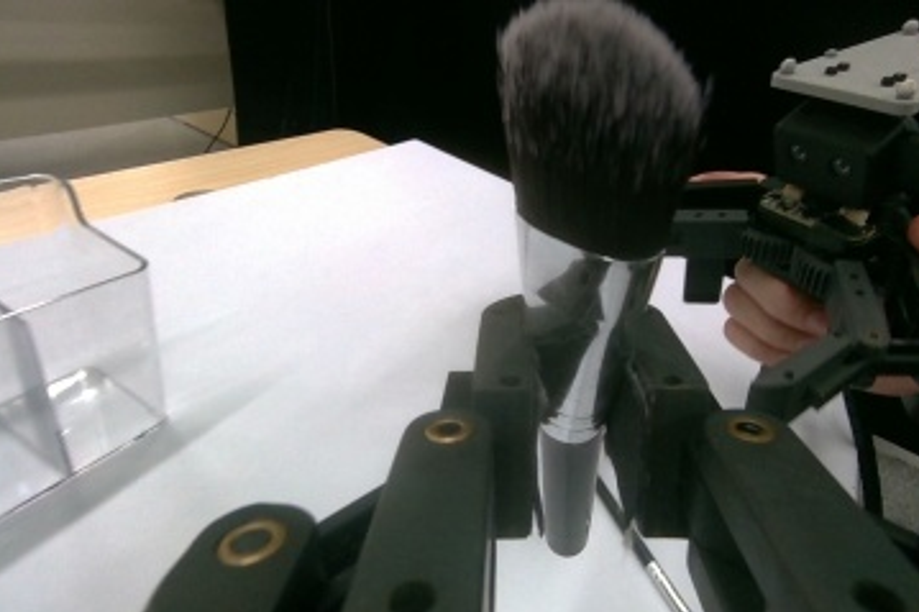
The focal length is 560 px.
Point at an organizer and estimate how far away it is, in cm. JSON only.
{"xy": [47, 346], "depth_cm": 18.9}
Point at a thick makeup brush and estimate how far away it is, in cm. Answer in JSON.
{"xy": [600, 126], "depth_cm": 5.9}
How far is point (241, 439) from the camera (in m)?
0.258
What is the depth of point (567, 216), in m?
0.067
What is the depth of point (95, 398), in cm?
21.5
